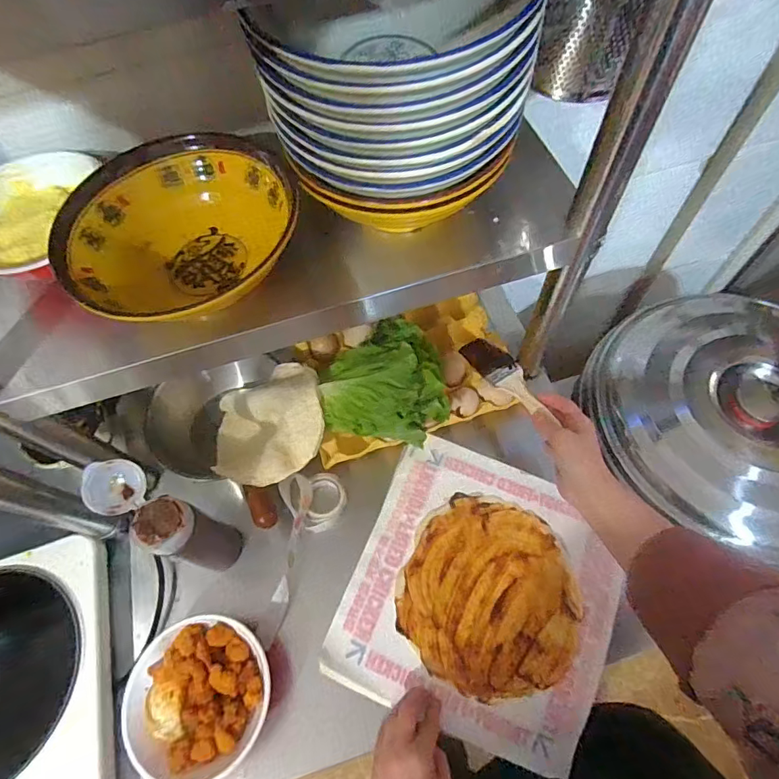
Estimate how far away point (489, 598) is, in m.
0.515
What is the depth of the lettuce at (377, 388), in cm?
55.0
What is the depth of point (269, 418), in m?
0.538
